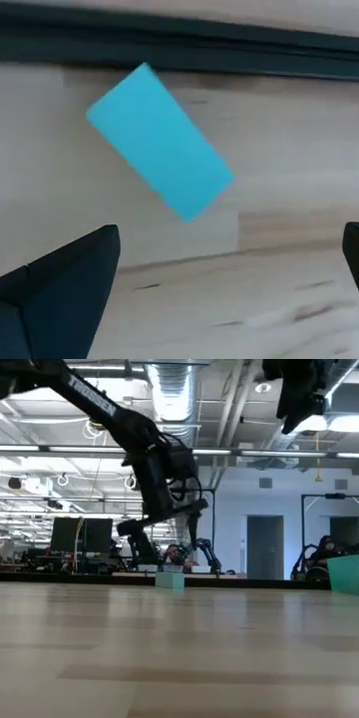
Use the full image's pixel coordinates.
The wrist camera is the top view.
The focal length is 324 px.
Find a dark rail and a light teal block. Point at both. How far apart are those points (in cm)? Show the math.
Dark rail: pixel (199, 50), depth ≈ 14.5 cm
Light teal block: pixel (161, 142), depth ≈ 12.9 cm
Gap across the image ≈ 4.6 cm
Depth gap = 14.5 - 12.9 = 1.6 cm
Distance = sqrt(gap across the image^2 + depth gap^2) = sqrt(4.6^2 + 1.6^2) = 4.9 cm
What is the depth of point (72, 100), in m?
0.143
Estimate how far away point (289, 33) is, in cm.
15.4
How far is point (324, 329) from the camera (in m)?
0.216
